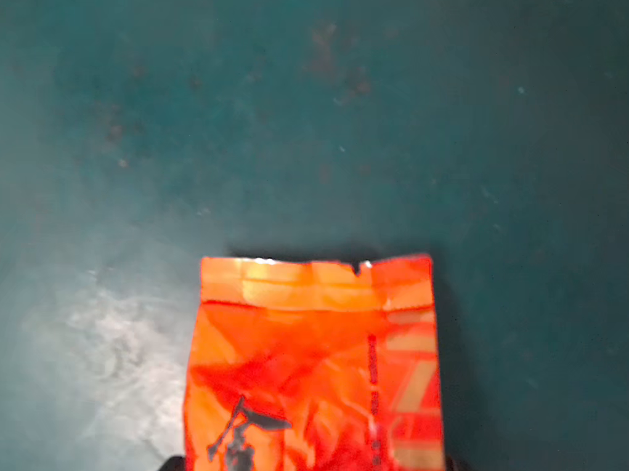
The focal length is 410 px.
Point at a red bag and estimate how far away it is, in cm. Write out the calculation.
Location: (314, 431)
Endpoints: (185, 441), (442, 441)
Span in the image = 442 − 185 = 257 px
Physical span ≈ 4.8 cm
Depth = focal length × physical span / span in the image = 410 × 4.8 / 257 = 7.7 cm
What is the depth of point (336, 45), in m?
0.115
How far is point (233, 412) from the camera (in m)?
0.079
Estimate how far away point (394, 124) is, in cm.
11.1
